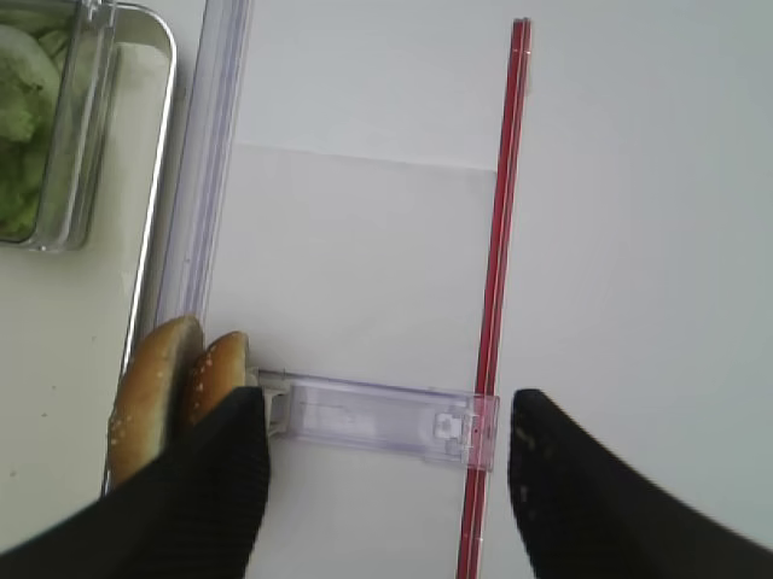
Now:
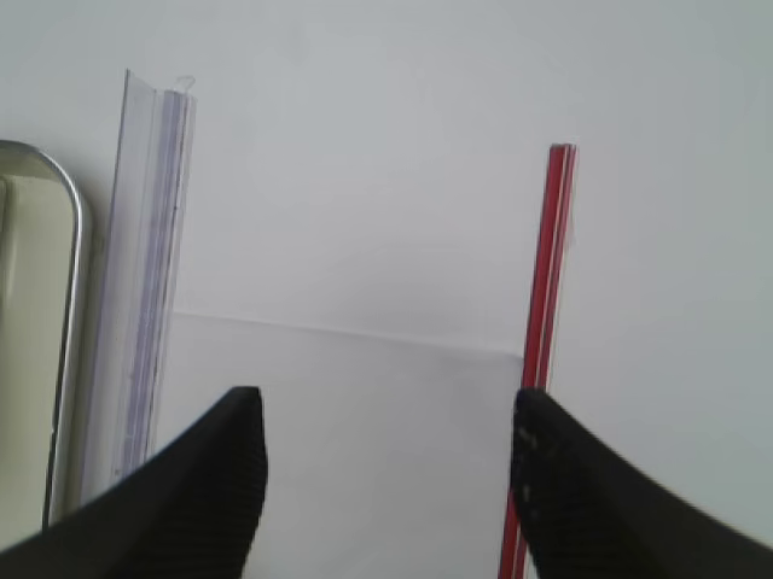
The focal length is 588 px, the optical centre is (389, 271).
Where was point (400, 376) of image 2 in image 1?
[403, 188]
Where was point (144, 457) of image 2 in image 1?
[209, 248]
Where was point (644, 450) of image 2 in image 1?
[589, 240]
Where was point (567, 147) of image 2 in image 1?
[524, 21]
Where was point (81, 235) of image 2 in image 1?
[173, 75]
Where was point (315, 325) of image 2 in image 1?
[340, 151]
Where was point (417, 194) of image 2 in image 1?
[416, 56]
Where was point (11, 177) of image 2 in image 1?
[122, 43]
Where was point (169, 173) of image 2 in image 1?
[235, 42]
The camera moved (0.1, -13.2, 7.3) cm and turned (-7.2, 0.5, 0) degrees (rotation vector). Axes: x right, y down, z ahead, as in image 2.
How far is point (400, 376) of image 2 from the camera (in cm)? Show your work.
Same point in image 1: (403, 188)
Lens distortion: small
With the camera's turn undone = (403, 188) rotated by (7.2, -0.5, 0) degrees = (398, 111)
Parallax in y = 111 - 376 = -265 px
Pixels from centre = 111 - 271 = -160 px
Depth = (focal length · move down - pixels from centre · move ahead) / parallax = (588 · (-13.2) - (-160) · 7.3) / (-265) = (-7761.6 - (-1168)) / (-265) = -6593.6 / (-265) = 24.9 cm
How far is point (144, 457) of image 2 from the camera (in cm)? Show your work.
Same point in image 1: (209, 248)
Lens distortion: small
With the camera's turn undone = (209, 248) rotated by (7.2, -0.5, 0) degrees = (201, 173)
Parallax in y = 173 - 457 = -284 px
Pixels from centre = 173 - 271 = -98 px
Depth = (focal length · move down - pixels from centre · move ahead) / parallax = (588 · (-13.2) - (-98) · 7.3) / (-284) = (-7761.6 - (-715.4)) / (-284) = -7046.2 / (-284) = 24.8 cm
